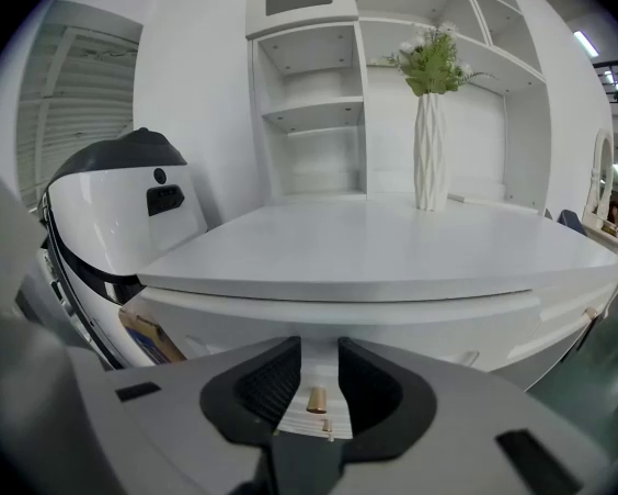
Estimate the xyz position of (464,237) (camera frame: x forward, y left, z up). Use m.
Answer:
(0.138, -0.166, 0.014)

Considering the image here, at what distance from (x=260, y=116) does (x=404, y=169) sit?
1.704 ft

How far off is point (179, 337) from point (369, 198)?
1.460ft

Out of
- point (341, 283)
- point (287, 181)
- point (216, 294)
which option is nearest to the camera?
point (341, 283)

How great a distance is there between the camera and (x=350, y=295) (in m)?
0.094

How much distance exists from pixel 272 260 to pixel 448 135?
1.069ft

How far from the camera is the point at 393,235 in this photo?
15.4 cm

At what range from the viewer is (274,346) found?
0.291ft

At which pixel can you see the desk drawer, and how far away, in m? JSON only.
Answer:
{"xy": [238, 330], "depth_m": 0.117}

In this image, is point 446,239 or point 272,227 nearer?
point 446,239

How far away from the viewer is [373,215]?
0.775 feet

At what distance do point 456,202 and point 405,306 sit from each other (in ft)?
1.504

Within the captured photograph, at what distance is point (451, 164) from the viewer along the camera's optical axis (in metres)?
0.212

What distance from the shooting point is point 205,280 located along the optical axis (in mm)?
114

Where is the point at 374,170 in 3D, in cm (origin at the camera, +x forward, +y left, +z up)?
(57.3, -24.1, 29.2)

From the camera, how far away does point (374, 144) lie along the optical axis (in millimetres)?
537

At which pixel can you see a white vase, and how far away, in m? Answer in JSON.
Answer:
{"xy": [432, 154], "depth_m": 0.212}

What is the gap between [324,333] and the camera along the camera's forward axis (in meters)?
0.104

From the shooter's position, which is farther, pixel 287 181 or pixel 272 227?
pixel 287 181
